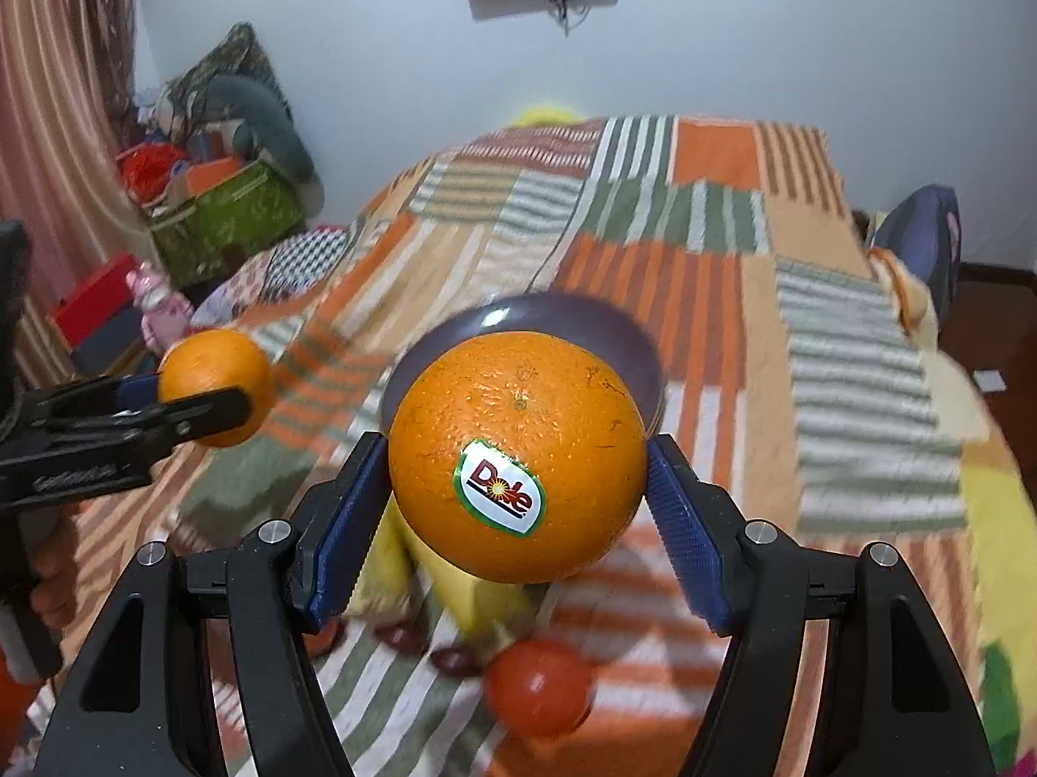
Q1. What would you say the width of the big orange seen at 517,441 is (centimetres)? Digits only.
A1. 6.0

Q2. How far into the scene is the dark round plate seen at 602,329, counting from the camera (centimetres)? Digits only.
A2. 32.2

